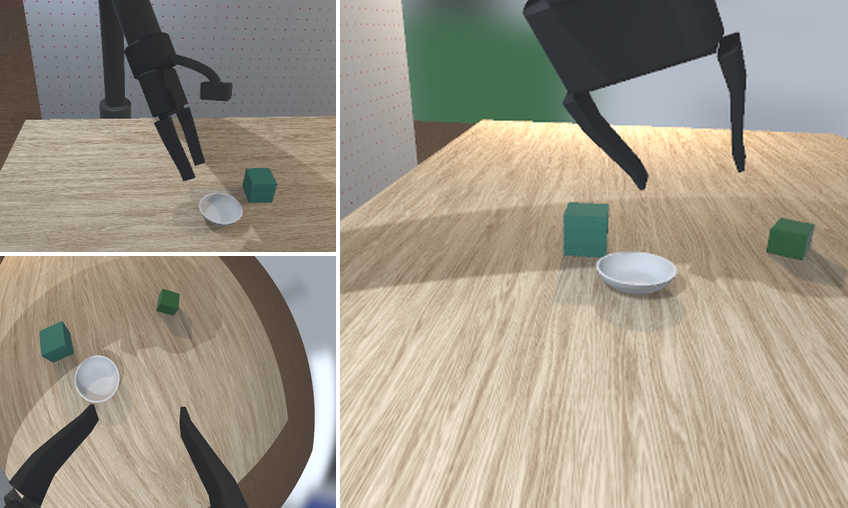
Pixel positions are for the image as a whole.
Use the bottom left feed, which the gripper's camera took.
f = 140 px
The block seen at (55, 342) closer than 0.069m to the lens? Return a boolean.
False
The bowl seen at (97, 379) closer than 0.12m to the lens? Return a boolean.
False
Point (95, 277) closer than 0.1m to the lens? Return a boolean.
False
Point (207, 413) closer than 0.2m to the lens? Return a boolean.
False
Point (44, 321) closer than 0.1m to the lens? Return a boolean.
False
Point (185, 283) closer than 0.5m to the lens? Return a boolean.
True
